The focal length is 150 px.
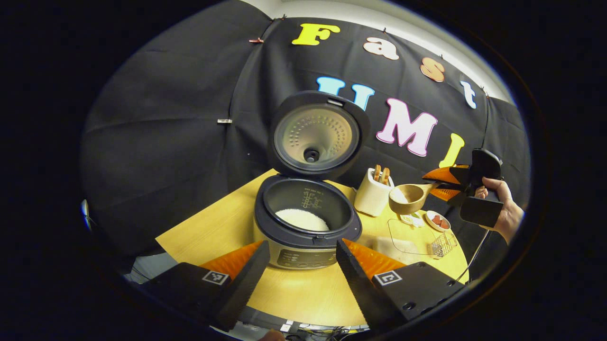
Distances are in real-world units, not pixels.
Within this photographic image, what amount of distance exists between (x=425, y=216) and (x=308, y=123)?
0.86 meters

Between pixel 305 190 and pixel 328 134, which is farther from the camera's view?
pixel 305 190

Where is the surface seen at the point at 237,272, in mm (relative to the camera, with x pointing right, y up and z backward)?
(-46, -79, -77)

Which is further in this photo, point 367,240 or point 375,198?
point 375,198

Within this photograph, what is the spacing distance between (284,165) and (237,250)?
0.30 metres

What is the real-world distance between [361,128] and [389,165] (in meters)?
0.59

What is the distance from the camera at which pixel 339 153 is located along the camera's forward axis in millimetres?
386

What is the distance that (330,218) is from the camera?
394 mm

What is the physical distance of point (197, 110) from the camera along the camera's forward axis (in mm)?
578

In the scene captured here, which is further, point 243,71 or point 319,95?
point 243,71

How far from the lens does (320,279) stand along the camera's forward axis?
0.892 feet

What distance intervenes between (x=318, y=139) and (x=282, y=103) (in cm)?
13.5

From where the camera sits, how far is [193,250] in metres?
0.25

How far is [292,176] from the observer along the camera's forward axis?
0.42 metres

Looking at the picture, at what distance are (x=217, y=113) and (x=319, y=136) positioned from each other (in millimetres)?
728

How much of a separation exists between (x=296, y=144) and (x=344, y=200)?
7.91 inches

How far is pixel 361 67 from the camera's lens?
2.033 ft

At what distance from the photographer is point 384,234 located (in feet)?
1.54

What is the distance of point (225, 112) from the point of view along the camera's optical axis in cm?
79.3

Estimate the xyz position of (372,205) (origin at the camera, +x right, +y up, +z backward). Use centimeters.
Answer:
(28.2, -15.1, -55.9)

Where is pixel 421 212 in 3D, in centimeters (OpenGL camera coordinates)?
(69.4, -26.5, -66.2)

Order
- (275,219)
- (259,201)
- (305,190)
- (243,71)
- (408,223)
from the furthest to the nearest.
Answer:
(243,71) → (408,223) → (305,190) → (259,201) → (275,219)

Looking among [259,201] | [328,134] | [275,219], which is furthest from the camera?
[328,134]
